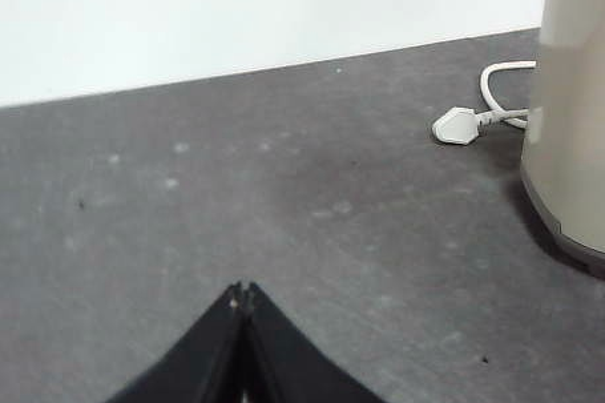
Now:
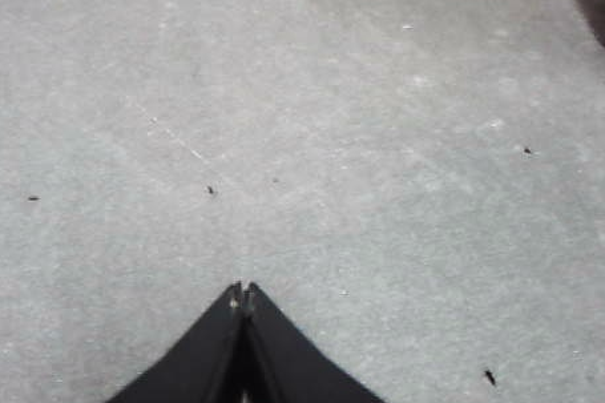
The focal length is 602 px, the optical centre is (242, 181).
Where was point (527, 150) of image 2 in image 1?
[485, 359]
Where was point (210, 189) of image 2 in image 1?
out of view
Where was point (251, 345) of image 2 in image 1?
on the gripper
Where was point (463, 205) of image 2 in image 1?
out of view
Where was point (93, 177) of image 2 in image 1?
out of view
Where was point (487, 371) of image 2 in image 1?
out of view
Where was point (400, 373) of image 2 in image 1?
out of view
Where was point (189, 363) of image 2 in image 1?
on the gripper
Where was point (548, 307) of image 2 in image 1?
out of view
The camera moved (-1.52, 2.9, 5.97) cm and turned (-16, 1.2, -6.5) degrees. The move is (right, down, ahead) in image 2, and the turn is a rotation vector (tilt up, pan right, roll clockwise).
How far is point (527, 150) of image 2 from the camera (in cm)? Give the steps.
Same point in image 1: (485, 359)
Lens distortion: small
Without the rotation = (485, 359) rotated by (16, -1.2, 6.5) degrees = (448, 210)
Parallax in x = 448 − 527 = -79 px
Pixels from centre = 448 − 242 = 206 px
Depth = (focal length × move right − pixels from centre × move ahead) ÷ parallax = (602 × (-1.52) − 206 × 5.97) ÷ (-79) = (-915.04 − 1229.82) ÷ (-79) = -2144.86 ÷ (-79) = 27.2 cm
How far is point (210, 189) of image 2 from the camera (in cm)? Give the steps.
Same point in image 1: out of view, so can't triangulate
Estimated depth ≈ 24.9 cm
